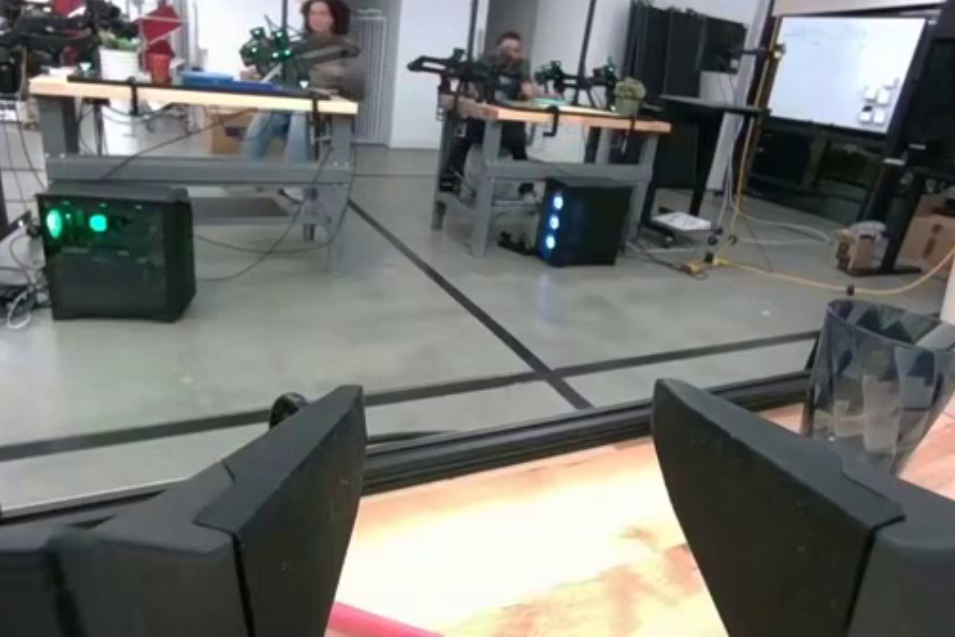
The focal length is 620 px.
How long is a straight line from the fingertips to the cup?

roughly 398 mm

